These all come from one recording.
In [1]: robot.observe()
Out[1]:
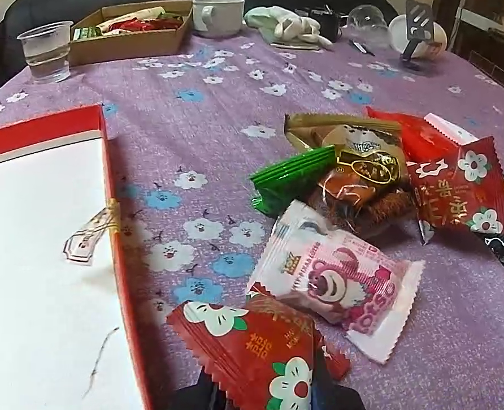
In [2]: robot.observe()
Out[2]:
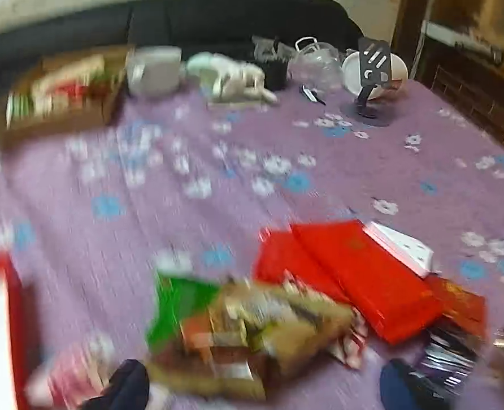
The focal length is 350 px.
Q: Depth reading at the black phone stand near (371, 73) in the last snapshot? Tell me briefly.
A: Roughly 18.9 in from the viewpoint.
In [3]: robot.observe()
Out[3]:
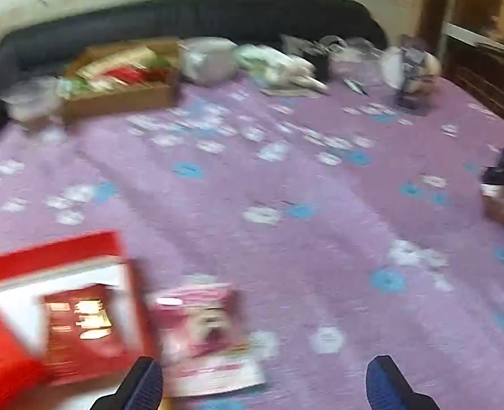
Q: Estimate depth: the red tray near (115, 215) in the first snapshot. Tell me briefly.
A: Estimated at 6.0 in.
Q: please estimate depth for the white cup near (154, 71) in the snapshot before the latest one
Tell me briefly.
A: Looks like 18.6 in.
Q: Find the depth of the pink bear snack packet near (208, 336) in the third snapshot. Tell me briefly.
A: Approximately 6.7 in.
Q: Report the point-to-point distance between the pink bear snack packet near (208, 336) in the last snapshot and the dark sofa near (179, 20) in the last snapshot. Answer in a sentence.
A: The distance is about 57.7 in.
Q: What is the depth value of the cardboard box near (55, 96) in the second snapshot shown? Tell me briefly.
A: 19.1 in from the camera.
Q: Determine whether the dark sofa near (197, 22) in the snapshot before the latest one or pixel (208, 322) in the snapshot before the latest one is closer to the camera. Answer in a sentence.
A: The closer one is pixel (208, 322) in the snapshot before the latest one.
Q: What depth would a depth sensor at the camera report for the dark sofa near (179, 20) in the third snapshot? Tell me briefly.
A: Somewhere near 51.9 in.
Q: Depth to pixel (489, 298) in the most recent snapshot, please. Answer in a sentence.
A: The depth is 8.7 in.
